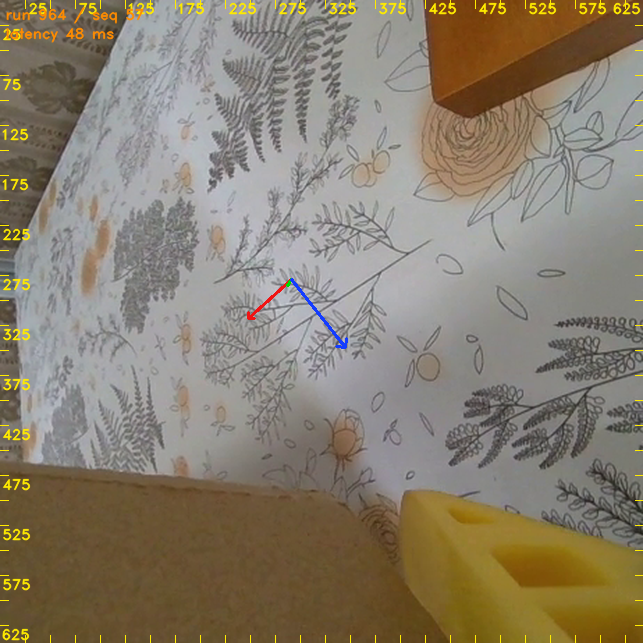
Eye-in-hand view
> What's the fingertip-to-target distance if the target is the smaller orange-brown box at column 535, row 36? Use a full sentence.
The distance separating the smaller orange-brown box at column 535, row 36 from the fingertips is 5.2 inches.
